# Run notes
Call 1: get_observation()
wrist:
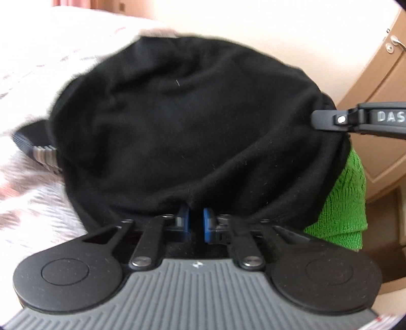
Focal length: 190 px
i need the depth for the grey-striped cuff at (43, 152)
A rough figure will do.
7 inches.
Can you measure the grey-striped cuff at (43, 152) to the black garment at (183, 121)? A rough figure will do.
7 inches.
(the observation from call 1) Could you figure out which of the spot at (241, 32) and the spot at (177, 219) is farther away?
The spot at (241, 32).
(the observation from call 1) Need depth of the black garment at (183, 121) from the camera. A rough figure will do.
7 inches.
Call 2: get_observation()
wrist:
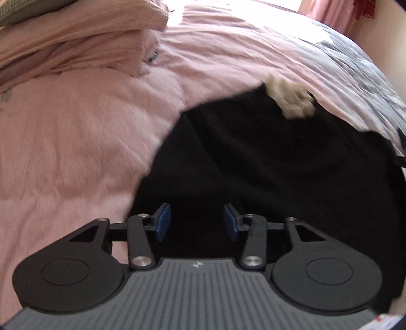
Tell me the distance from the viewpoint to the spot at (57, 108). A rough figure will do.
10 inches.
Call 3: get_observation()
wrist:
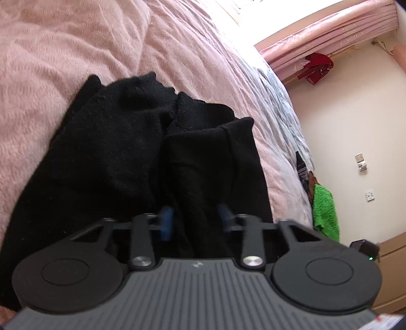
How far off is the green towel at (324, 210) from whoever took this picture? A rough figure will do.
25 inches.
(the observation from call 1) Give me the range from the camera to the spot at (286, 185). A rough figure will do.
6 inches.
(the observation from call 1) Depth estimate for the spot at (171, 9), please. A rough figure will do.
43 inches.
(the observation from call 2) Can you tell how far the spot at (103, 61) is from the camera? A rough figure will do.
12 inches.
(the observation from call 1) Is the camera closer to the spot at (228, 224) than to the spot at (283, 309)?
No.
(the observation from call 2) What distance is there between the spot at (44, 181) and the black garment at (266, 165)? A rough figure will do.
12 inches.
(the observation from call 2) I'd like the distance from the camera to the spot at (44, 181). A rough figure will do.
8 inches.
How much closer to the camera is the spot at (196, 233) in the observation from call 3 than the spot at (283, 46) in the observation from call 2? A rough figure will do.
11 inches.
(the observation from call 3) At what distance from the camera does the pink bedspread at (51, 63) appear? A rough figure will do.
4 inches.
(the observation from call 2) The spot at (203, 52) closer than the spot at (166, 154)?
No.
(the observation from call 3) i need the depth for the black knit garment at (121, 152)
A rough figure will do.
5 inches.
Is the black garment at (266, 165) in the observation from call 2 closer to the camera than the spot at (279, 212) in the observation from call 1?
No.
